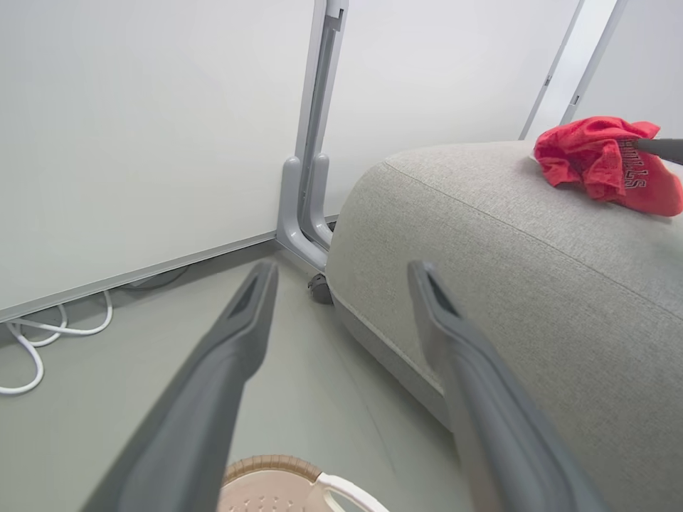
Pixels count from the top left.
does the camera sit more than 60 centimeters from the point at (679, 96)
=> Yes.
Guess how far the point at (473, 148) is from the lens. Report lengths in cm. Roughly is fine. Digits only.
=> 51
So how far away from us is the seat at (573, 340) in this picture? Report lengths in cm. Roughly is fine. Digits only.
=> 30
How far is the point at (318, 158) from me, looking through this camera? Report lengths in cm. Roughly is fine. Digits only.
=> 71
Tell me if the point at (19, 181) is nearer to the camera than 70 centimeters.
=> Yes.
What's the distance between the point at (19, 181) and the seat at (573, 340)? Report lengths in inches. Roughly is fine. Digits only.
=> 24
